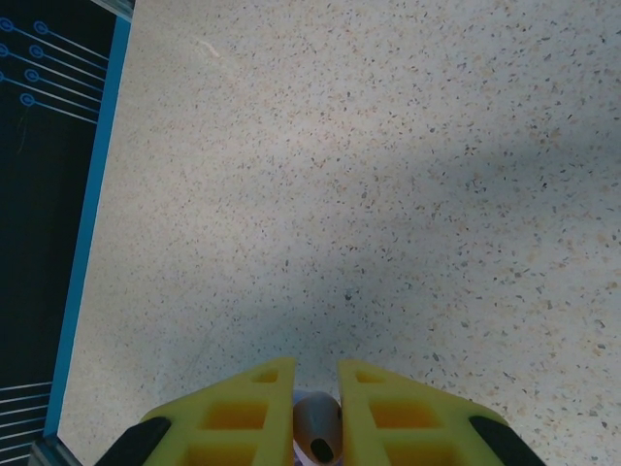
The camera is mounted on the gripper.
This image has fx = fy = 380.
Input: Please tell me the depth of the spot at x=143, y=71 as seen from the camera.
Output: Roughly 52.9 centimetres.
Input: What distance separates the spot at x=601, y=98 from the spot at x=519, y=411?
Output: Roughly 16.7 centimetres.
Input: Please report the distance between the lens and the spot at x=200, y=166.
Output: Roughly 40.8 centimetres.
